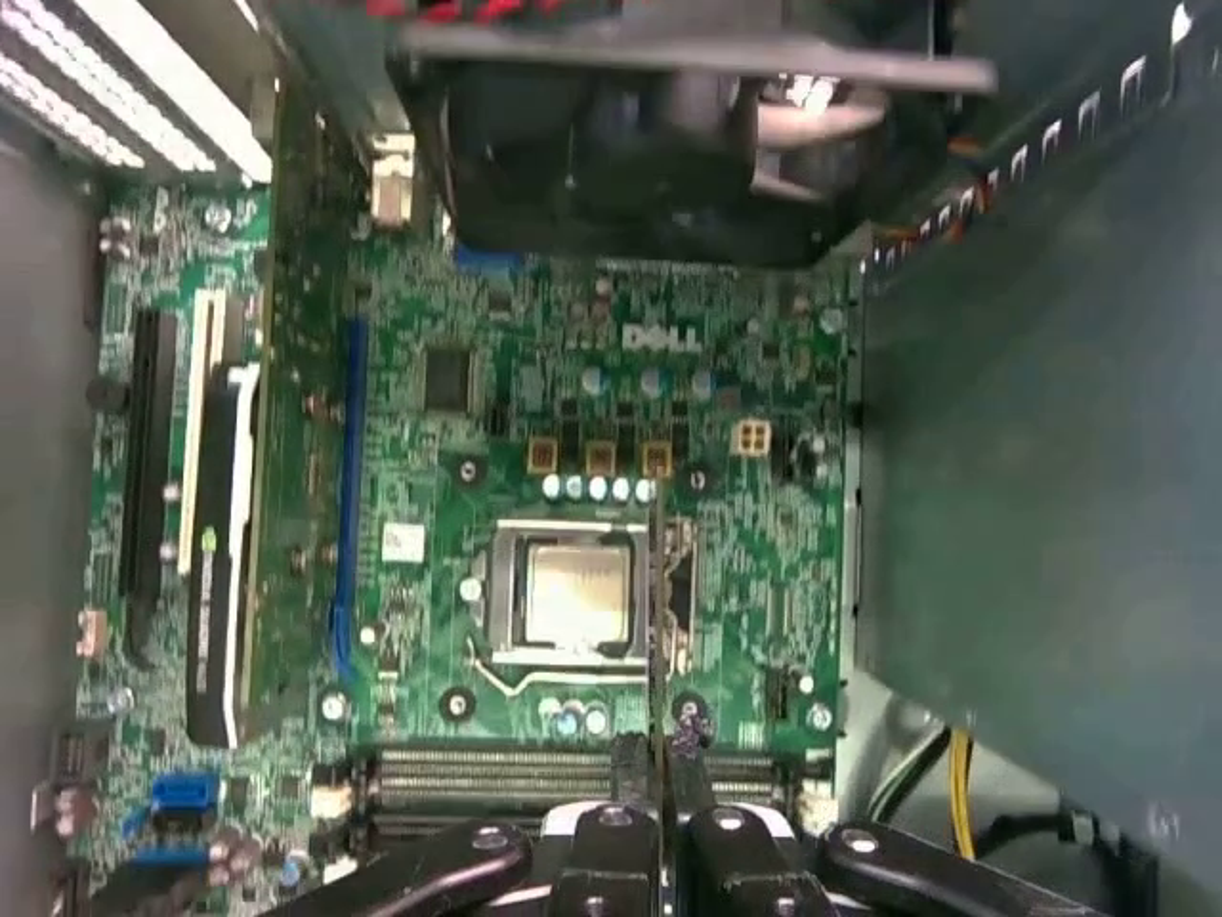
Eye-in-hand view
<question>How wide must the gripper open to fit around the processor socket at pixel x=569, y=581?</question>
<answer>2.0 in.</answer>
